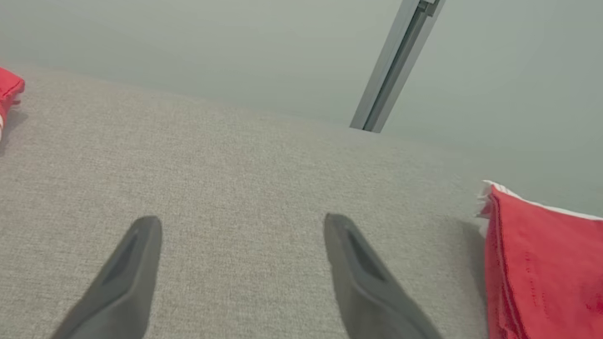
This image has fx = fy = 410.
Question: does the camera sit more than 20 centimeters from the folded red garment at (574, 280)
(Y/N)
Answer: Y

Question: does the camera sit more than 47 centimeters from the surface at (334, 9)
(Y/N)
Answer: Y

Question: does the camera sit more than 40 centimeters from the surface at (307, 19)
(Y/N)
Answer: Y

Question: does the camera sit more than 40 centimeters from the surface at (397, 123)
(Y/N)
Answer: Y

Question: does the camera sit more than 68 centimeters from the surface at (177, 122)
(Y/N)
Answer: N

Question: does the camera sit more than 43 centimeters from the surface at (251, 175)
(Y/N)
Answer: N

